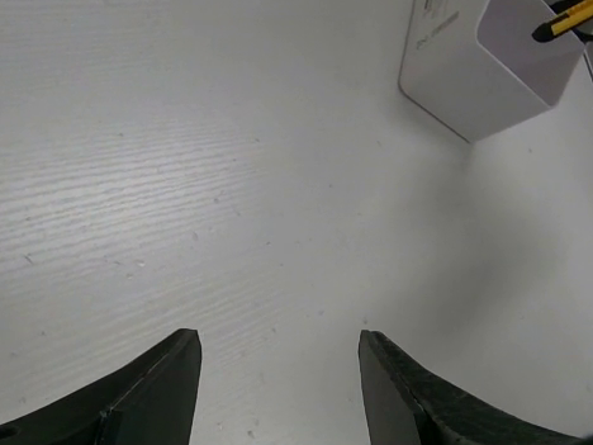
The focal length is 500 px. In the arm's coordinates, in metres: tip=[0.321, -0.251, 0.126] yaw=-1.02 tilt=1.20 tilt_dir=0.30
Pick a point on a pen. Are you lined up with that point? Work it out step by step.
Pen: at (568, 19)
Spot straight below the gripper: (162, 367)
Offset right in the picture ≈ 0.209 m
Offset up in the picture ≈ 0.213 m
Picture right, in the arm's axes = (cos(yaw), sin(yaw)) = (cos(-1.02), sin(-1.02)) = (0.523, -0.852)
Picture up, in the arm's axes = (-sin(yaw), cos(yaw)) = (0.852, 0.523)
Move = offset right · picture right + offset up · picture up = 0.209 · (0.523, -0.852) + 0.213 · (0.852, 0.523) = (0.291, -0.067) m
New position = tip + move = (0.321, -0.251) + (0.291, -0.067) = (0.612, -0.318) m
Length of the move = √(0.291² + (-0.067)²) = 0.299 m
Lined up (within 0.02 m)? 0.299 ≥ 0.02, so no
